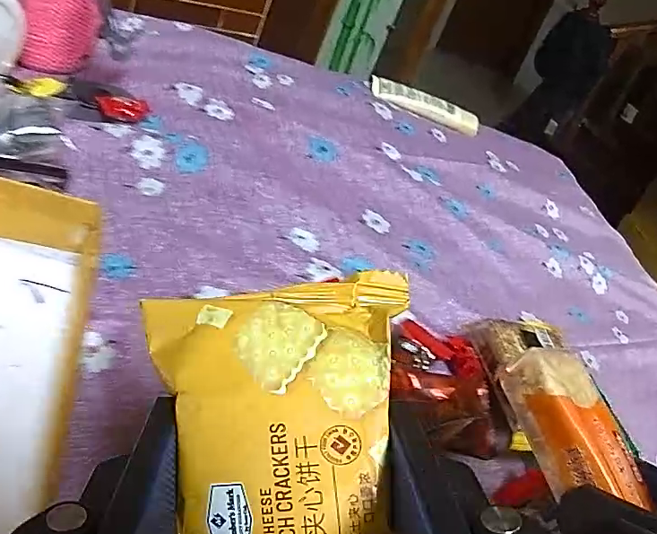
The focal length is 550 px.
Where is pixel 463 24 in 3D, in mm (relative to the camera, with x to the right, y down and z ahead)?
(1212, -2096, 4380)

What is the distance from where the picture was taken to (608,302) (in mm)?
496

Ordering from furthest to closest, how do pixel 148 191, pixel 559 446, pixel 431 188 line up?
pixel 431 188
pixel 148 191
pixel 559 446

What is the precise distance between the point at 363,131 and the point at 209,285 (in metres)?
0.310

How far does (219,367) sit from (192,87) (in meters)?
0.415

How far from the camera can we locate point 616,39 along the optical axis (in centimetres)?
279.3

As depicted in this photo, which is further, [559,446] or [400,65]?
[400,65]

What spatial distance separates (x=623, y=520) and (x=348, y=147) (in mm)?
418

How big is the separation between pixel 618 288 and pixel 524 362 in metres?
0.417

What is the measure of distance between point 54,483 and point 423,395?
17.1cm

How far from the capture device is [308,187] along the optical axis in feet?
1.391

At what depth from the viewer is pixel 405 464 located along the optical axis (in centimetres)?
9.7

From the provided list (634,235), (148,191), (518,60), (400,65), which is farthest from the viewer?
(518,60)

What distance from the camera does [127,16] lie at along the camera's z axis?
21.95 inches

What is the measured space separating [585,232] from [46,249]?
1.859ft

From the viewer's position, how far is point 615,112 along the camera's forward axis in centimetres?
315.0

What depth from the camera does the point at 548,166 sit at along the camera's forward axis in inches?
28.83

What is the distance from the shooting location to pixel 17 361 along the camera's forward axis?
211 mm

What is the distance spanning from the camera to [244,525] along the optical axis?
0.319 feet

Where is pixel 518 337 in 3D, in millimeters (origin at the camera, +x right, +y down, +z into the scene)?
(118, 43, 324)

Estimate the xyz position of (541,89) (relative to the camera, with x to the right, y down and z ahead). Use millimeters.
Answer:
(1364, -1111, 3175)

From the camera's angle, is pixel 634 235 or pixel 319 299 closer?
pixel 319 299

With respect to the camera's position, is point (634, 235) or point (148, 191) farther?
point (634, 235)
